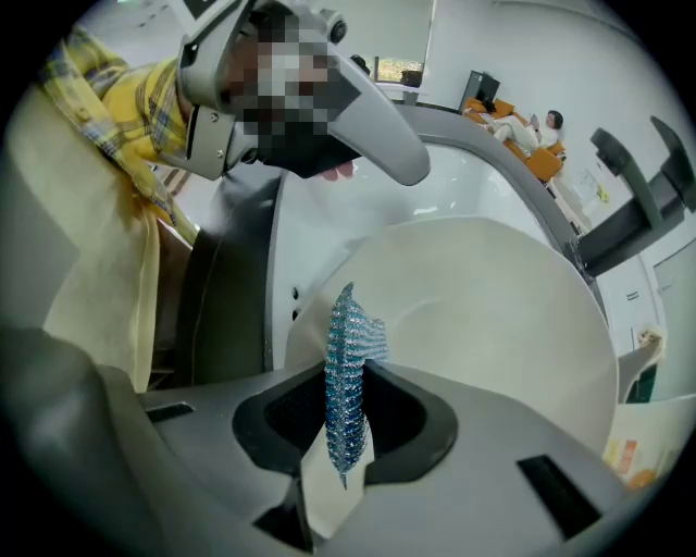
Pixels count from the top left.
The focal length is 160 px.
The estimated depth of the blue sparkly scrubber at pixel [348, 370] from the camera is 8.4 cm.
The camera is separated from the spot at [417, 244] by 16.6 cm.
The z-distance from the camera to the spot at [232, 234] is 12.0 cm.
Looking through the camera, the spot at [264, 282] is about 10.5 cm away.
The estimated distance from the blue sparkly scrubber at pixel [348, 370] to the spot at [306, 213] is 16.3 cm.
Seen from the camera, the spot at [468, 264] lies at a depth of 17.5 cm.
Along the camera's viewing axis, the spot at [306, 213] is 17.8 cm out.
